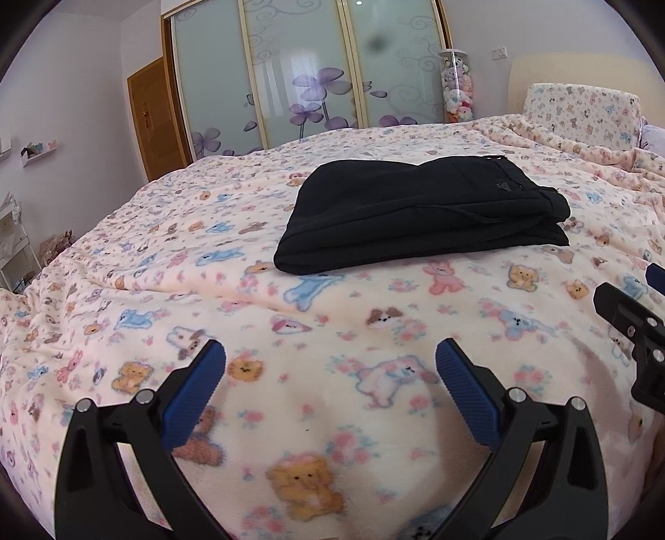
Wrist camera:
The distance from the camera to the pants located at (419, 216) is 8.0in.
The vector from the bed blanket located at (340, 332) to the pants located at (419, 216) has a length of 4.6in.
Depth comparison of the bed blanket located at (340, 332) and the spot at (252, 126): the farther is the spot at (252, 126).
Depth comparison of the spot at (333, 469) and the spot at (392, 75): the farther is the spot at (392, 75).
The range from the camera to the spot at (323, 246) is 8.6in.
